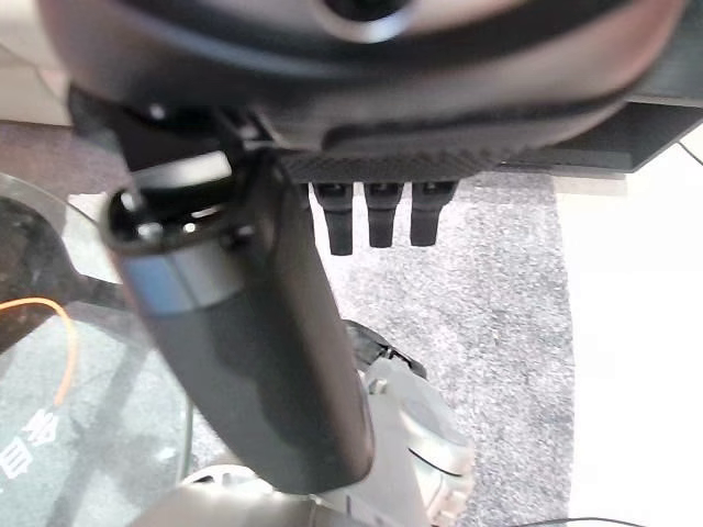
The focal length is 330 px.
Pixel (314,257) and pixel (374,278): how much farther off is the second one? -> Roughly 53.8 cm
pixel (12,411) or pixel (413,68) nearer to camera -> Pixel (413,68)
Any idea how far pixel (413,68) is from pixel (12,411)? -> Roughly 40.0 cm
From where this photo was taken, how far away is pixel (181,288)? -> Roughly 5.1 cm
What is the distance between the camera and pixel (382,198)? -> Roughly 13.0 cm
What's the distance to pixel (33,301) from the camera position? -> Roughly 30.0 cm
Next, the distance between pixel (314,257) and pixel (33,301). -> Roughly 36.9 cm
